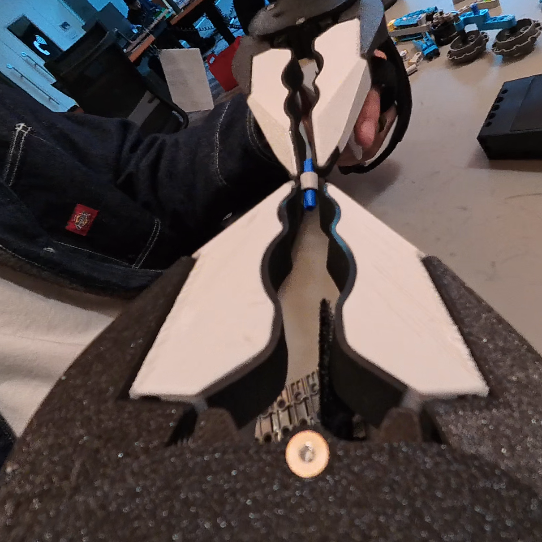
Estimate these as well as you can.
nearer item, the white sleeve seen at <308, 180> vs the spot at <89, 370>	the spot at <89, 370>
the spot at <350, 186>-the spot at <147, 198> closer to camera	the spot at <350, 186>
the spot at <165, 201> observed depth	17.4in
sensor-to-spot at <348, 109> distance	5.9in
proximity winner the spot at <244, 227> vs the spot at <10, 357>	the spot at <244, 227>
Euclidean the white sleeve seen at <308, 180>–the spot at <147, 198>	13.9in
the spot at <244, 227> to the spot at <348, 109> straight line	3.3in
